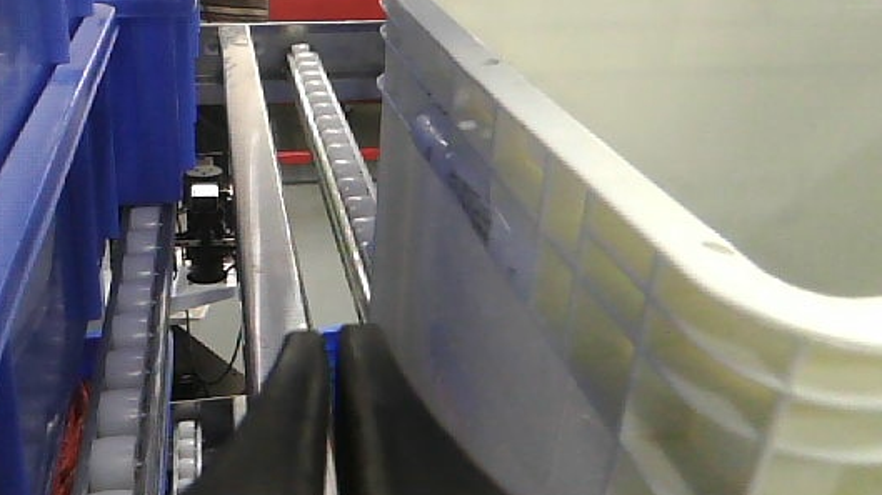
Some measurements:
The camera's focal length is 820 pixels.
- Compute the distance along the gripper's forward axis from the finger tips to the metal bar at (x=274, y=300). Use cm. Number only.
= 30.7
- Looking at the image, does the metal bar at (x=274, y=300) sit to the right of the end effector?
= no
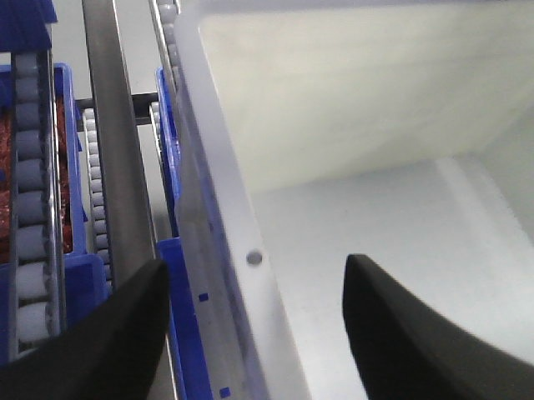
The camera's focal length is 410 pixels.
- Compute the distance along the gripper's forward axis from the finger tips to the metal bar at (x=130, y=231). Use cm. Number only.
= 22.7
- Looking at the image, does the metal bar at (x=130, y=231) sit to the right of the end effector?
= no
